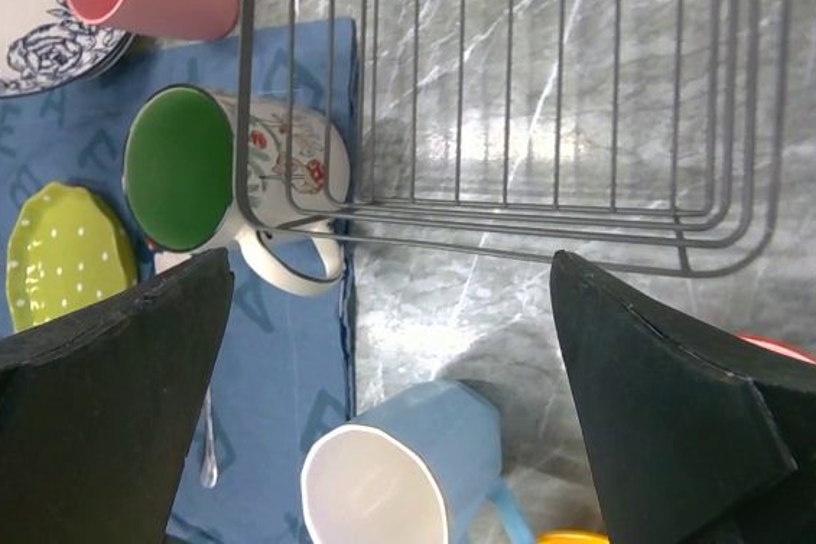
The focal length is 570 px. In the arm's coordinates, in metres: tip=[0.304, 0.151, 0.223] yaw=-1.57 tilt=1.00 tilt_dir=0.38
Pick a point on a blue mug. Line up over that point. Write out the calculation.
Blue mug: pixel (405, 475)
Going straight down, the gripper lands at: (582, 235)
Offset right in the picture ≈ -0.081 m
Offset up in the picture ≈ -0.134 m
Picture right, in the arm's axes = (cos(yaw), sin(yaw)) = (cos(-1.57), sin(-1.57)) = (0.001, -1.000)
Picture up, in the arm's axes = (-sin(yaw), cos(yaw)) = (1.000, 0.001)
Move = offset right * picture right + offset up * picture up = -0.081 * (0.001, -1.000) + (-0.134) * (1.000, 0.001) = (-0.134, 0.081) m
Goal = tip + move = (0.304, 0.151) + (-0.134, 0.081) = (0.170, 0.232) m
Length of the move = sqrt((-0.134)^2 + 0.081^2) = 0.157 m
Lined up already (within 0.02 m)? 0.157 >= 0.02, so no
